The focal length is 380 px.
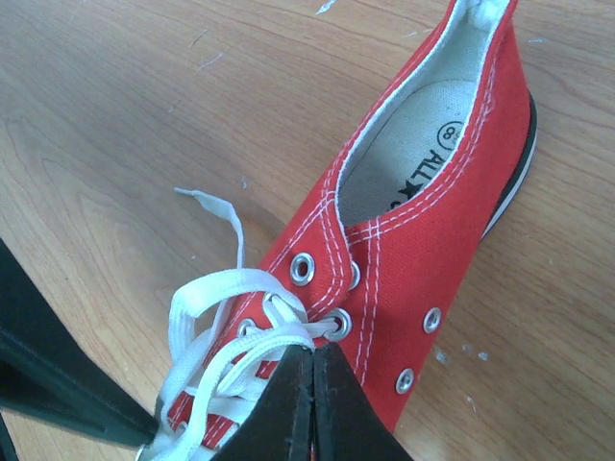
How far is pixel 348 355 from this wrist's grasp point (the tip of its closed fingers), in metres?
0.017

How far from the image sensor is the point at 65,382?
105 millimetres

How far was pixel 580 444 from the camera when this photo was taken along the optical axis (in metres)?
0.125

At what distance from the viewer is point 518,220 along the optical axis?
15.2 cm

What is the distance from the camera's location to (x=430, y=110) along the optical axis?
0.126 meters

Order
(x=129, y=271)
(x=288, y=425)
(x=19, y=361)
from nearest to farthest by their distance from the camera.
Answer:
(x=288, y=425) < (x=19, y=361) < (x=129, y=271)

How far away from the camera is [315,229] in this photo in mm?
112

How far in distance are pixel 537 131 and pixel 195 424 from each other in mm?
172

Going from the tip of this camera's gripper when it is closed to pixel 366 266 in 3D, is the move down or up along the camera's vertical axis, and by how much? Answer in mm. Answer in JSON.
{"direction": "up", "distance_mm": 23}

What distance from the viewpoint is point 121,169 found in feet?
0.840

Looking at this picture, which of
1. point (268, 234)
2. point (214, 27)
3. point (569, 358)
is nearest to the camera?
point (569, 358)

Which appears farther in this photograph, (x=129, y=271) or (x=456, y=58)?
(x=129, y=271)

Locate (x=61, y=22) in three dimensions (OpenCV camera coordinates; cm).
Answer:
(-23.6, -19.8, 35.5)

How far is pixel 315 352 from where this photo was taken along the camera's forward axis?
87mm

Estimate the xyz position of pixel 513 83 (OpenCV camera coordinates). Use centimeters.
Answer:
(6.6, -4.7, 11.9)

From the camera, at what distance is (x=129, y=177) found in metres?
0.251

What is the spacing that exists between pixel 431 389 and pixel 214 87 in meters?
0.215

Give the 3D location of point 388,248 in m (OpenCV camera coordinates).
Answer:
(0.023, 0.005, 0.107)

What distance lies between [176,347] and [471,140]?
0.354 ft

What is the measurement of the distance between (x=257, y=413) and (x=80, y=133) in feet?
0.985

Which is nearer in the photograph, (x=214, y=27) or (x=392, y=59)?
(x=392, y=59)

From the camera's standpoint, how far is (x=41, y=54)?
351mm

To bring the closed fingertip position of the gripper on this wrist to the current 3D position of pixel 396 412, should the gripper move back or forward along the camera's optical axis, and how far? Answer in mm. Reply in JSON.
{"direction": "forward", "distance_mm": 21}

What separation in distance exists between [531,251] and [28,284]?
173 millimetres

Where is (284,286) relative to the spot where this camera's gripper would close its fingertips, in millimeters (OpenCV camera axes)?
(-8, -17, 20)

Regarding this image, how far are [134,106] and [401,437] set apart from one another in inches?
10.57
